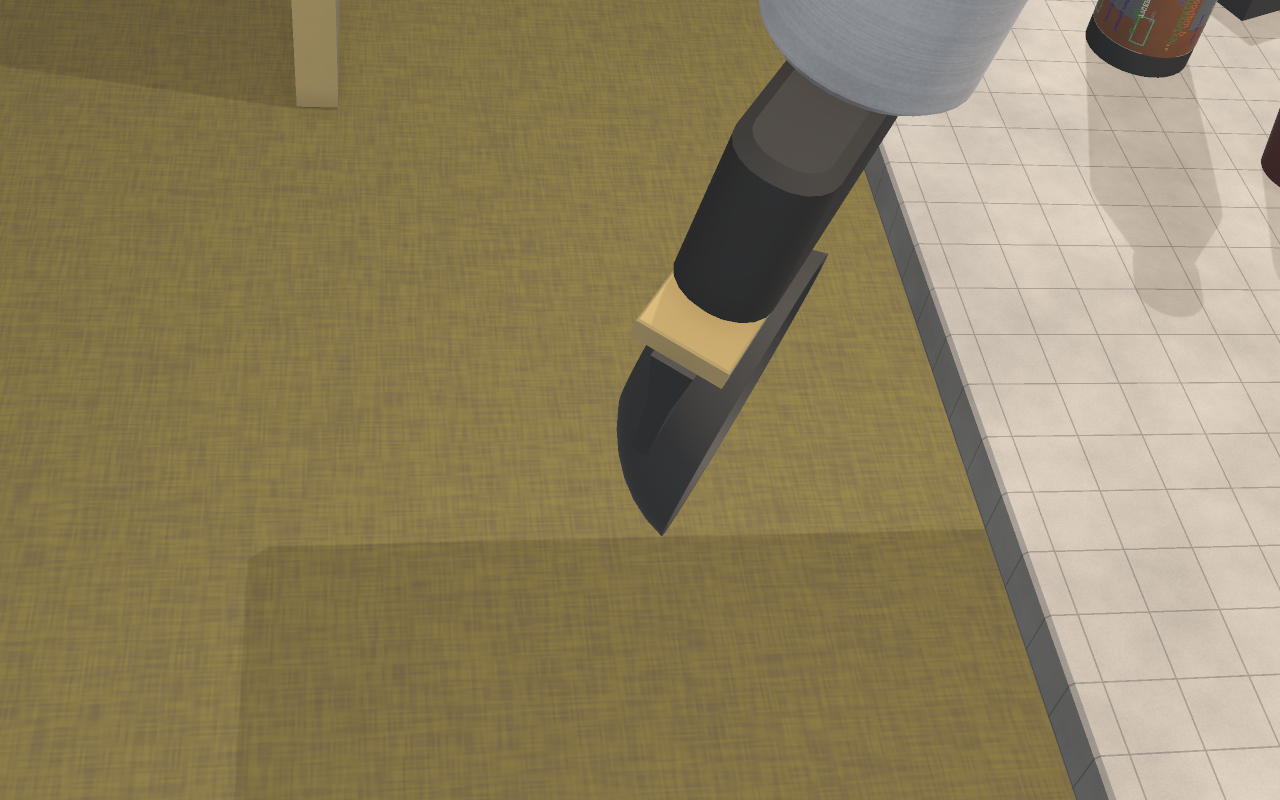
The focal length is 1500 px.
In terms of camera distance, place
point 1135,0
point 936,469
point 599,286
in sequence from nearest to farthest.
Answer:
point 1135,0 < point 936,469 < point 599,286

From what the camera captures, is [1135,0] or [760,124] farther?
[1135,0]

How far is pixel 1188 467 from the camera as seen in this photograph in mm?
714

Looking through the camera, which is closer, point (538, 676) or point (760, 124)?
point (760, 124)

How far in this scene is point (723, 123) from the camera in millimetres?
2308

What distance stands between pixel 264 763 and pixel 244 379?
20.64 inches

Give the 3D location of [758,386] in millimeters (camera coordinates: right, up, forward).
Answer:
(154, 18, 1949)

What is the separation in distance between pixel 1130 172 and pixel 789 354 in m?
1.14

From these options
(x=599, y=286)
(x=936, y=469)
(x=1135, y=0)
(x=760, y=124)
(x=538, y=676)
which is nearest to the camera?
(x=760, y=124)

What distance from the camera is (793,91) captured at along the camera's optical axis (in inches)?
12.39

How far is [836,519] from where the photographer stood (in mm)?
1819

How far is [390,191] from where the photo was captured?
2.11 metres

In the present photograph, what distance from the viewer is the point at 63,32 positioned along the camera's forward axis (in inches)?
88.45

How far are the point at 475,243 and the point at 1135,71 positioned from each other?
125.0 cm

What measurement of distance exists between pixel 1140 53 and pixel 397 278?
124.8 cm

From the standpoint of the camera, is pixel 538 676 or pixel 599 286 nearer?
pixel 538 676

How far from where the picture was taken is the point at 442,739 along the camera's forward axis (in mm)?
1557

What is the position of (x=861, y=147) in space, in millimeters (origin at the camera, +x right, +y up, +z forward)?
(46, 53, 314)

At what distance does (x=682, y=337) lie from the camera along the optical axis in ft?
1.07

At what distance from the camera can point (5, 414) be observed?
69.36 inches

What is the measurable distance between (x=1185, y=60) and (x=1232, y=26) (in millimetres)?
78

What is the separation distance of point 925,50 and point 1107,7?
68.1cm

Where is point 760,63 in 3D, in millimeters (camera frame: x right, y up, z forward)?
(195, 545, 2425)
